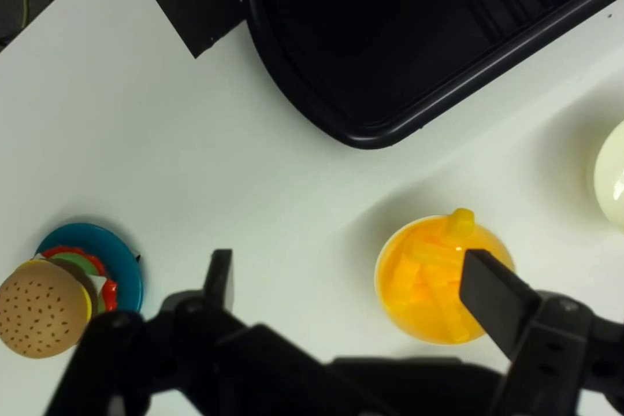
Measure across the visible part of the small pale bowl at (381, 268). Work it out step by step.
True size ≈ 8.5 cm
Edge pixels: (412, 336), (470, 210)
Size in the image = √((470 - 412)² + (336 - 210)²) = 139 px
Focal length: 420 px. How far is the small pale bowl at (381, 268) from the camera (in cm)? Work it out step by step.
Depth = focal length · true size / size in the image = 420 · 8.5 / 139 = 25.7 cm
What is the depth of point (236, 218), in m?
0.314
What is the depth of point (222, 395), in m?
0.099
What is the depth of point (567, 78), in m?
0.263
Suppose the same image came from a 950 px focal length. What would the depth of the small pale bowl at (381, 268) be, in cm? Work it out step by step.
Depth = focal length · true size / size in the image = 950 · 8.5 / 139 = 58.1 cm
